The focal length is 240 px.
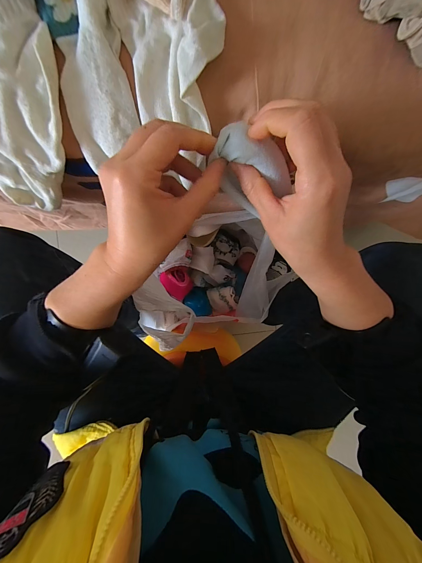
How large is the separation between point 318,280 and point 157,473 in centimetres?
20.3

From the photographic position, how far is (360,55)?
226 millimetres

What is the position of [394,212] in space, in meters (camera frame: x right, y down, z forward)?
(0.308, -0.116, 0.407)

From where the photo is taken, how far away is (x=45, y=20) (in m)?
0.193

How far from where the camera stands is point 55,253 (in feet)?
1.073

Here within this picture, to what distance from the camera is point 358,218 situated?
0.435 metres

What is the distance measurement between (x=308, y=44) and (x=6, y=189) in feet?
1.117

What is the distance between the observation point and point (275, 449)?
19.8cm

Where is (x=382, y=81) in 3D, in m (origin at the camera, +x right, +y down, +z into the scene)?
(0.166, -0.193, 0.236)

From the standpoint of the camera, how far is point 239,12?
0.207 meters

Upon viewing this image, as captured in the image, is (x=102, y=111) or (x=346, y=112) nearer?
(x=102, y=111)

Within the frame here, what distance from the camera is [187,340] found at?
0.597m

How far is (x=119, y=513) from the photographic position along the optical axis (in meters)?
0.124

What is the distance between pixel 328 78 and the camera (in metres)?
0.229

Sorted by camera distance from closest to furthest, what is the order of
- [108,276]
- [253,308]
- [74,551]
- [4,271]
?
[74,551] < [108,276] < [4,271] < [253,308]

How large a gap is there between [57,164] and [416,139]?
0.380 metres

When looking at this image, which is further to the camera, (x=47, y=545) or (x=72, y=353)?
(x=72, y=353)

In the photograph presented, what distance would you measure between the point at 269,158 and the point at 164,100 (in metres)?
0.120

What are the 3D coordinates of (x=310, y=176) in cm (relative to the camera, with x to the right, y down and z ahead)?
(6.5, -6.9, 15.9)

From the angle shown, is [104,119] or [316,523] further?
[104,119]

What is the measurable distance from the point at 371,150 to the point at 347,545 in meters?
0.337

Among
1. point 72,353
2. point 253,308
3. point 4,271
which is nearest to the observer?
point 72,353

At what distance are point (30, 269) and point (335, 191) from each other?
1.071 feet
